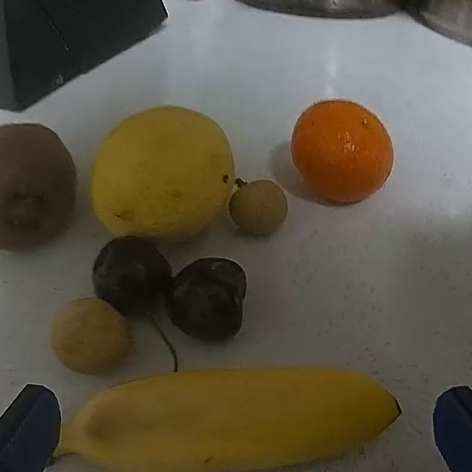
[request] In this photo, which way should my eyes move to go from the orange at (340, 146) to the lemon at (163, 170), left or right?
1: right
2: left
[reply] 2: left
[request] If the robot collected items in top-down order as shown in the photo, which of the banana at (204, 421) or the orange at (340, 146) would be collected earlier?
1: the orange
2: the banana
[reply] 1: the orange
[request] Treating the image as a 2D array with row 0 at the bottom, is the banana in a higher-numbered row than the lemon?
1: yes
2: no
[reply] 2: no
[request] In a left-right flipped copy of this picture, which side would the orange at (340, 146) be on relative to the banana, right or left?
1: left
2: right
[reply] 1: left
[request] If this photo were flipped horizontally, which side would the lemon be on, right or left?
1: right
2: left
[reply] 1: right
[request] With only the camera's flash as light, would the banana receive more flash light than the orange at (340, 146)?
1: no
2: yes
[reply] 2: yes
